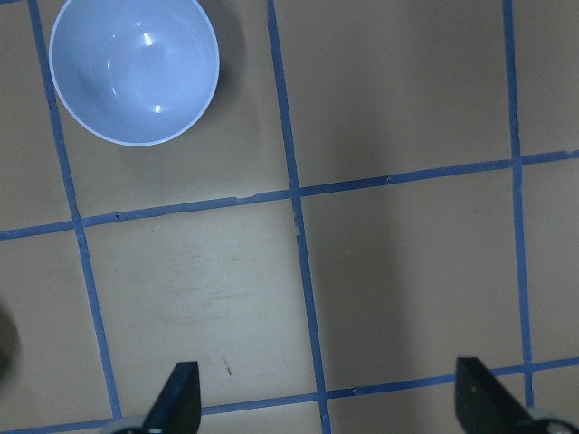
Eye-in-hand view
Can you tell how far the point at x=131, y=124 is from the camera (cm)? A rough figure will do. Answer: 42 cm
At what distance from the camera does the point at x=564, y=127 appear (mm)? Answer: 449 mm
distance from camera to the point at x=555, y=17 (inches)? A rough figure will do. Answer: 17 in
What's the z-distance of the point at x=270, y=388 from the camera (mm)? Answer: 490 mm
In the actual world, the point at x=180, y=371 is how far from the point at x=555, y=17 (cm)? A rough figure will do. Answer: 50 cm
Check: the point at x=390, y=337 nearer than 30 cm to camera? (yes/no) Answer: No
